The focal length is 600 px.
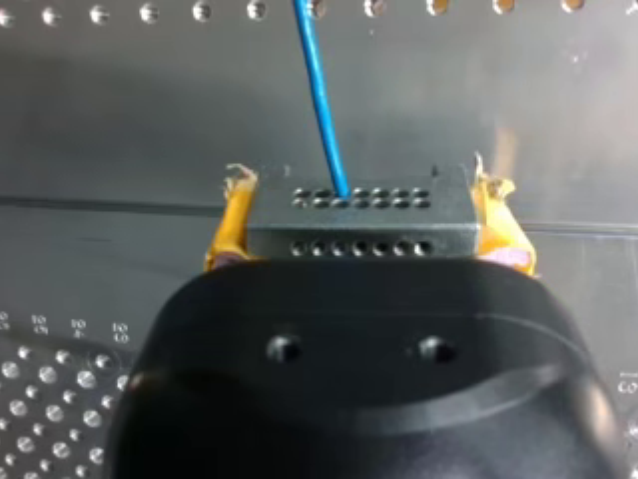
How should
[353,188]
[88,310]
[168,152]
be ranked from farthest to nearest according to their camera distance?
1. [88,310]
2. [168,152]
3. [353,188]

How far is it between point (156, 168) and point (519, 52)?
0.445ft

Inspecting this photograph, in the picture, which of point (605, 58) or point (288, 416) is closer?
point (288, 416)

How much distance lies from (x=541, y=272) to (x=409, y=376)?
0.147m

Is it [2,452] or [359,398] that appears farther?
[2,452]

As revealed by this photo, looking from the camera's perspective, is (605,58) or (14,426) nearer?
(605,58)

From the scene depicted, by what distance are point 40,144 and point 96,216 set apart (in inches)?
1.37

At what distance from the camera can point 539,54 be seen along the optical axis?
0.183m

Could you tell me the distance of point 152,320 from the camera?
0.826ft

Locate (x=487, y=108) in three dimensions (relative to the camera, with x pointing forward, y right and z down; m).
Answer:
(0.192, 0.054, -0.042)

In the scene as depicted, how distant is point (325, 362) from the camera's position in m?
0.074

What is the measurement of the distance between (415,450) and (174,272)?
19.0 cm

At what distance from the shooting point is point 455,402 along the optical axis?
6.8cm

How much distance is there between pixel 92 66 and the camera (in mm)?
225

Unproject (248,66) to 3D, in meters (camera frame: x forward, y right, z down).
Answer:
(0.209, -0.024, -0.060)

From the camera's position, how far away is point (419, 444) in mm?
65

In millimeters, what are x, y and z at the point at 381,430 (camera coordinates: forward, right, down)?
(65, 7, 21)

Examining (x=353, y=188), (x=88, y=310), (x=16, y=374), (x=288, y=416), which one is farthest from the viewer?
(x=16, y=374)

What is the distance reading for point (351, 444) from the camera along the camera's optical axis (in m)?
0.064

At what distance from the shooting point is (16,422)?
11.39 inches

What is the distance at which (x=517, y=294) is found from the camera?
0.086 m

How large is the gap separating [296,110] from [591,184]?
0.332ft
